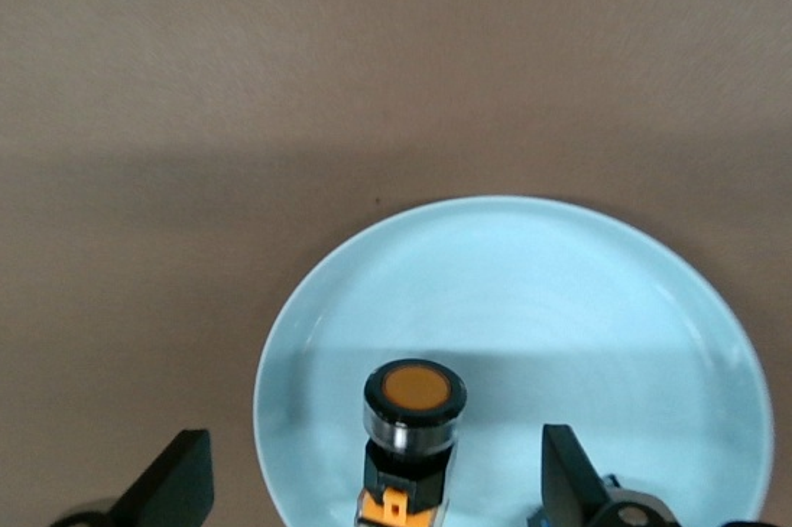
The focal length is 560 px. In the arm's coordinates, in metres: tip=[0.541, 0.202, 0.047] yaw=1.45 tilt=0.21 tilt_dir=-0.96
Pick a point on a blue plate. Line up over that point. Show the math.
Blue plate: at (565, 316)
Where the gripper would land: (395, 398)
Offset right in the picture: about 0.058 m
Offset up in the picture: about 0.017 m
Picture right, in the arm's axes = (cos(yaw), sin(yaw)) = (cos(1.45), sin(1.45)) = (0.121, 0.993)
Picture up, in the arm's axes = (-sin(yaw), cos(yaw)) = (-0.993, 0.121)
Move = offset right * picture right + offset up * picture up = 0.058 * (0.121, 0.993) + 0.017 * (-0.993, 0.121) = (-0.010, 0.060) m
Goal = tip + move = (0.541, 0.202) + (-0.010, 0.060) = (0.531, 0.262) m
Length of the move = sqrt((-0.010)^2 + 0.060^2) = 0.061 m
Lined up already (within 0.02 m)? 0.061 >= 0.02, so no
